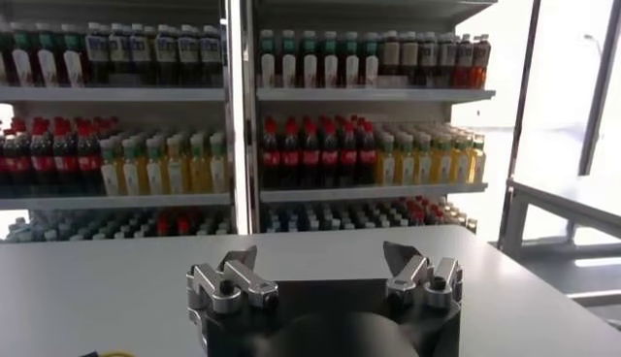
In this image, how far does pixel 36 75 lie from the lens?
3.383 feet

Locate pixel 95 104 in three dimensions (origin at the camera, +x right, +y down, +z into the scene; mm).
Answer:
(-908, -325, 1324)

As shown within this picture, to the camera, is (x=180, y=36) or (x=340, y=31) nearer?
(x=180, y=36)

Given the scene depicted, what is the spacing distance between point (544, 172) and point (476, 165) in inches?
43.96

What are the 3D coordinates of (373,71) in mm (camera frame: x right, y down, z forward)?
(208, -395, 1141)

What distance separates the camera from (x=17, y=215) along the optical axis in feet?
4.309

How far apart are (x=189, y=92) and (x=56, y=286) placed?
74.3 cm

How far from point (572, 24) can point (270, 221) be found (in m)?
1.939

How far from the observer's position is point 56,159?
3.462 ft

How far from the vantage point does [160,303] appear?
42.7cm

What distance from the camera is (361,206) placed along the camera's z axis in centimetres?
144.4

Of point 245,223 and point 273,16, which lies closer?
point 245,223

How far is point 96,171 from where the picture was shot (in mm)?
1086

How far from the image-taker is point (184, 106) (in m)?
1.371

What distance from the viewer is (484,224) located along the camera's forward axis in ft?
6.091

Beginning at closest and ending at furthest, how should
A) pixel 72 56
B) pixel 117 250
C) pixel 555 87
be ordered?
1. pixel 117 250
2. pixel 72 56
3. pixel 555 87

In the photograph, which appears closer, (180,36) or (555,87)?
(180,36)

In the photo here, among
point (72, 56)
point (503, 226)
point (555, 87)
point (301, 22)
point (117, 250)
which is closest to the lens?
point (117, 250)

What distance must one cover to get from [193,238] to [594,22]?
229.7 centimetres

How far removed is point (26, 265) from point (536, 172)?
93.14 inches

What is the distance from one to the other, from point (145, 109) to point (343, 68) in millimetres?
848

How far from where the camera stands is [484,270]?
514 millimetres

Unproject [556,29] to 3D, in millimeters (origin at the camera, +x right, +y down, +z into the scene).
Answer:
(1321, -834, 1741)
